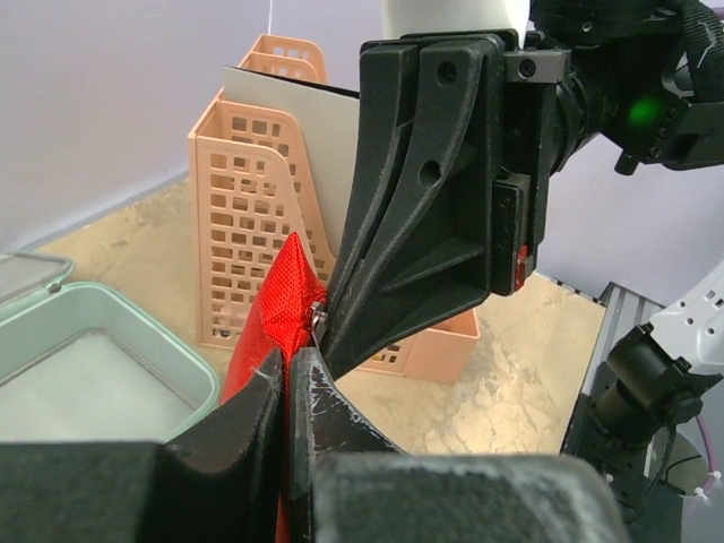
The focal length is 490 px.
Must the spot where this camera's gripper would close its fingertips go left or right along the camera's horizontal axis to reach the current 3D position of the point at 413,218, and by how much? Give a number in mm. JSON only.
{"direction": "right", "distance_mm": 37}

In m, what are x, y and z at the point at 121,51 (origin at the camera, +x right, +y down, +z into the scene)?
(-0.334, -0.306, 0.648)

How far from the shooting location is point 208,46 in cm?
78.2

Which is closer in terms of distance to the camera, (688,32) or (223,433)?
(223,433)

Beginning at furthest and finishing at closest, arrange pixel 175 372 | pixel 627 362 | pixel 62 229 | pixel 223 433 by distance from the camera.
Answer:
1. pixel 62 229
2. pixel 627 362
3. pixel 175 372
4. pixel 223 433

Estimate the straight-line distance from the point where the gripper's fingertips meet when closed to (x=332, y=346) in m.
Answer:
0.025

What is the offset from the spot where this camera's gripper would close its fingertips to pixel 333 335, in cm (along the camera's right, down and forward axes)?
(0.9, -0.4, 2.5)

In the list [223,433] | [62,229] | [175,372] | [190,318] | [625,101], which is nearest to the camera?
[223,433]

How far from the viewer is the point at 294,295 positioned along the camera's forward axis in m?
0.150

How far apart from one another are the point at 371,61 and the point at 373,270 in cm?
7.8

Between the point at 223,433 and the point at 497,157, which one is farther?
the point at 497,157

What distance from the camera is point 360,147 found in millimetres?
188

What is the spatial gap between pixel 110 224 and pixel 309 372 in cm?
70.3

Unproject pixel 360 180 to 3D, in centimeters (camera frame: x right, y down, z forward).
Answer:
(-0.1, -3.5, 18.6)

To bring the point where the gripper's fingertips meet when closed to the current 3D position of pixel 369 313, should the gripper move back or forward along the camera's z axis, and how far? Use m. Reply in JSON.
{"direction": "forward", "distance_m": 0.030}

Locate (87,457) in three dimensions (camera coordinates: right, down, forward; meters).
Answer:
(-0.019, 0.013, 0.031)

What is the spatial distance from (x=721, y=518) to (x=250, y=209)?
1.910 ft

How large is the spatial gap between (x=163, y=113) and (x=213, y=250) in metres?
0.400

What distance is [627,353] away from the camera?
527 mm

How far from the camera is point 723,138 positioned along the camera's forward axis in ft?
0.786

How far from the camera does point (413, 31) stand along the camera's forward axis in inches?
7.18

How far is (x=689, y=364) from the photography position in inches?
19.02

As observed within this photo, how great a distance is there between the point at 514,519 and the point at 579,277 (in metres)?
0.896

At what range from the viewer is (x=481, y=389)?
0.614 m

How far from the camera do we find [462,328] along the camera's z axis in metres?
0.592

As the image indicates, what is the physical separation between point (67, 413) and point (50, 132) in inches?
14.77

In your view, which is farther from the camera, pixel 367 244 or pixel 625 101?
pixel 625 101
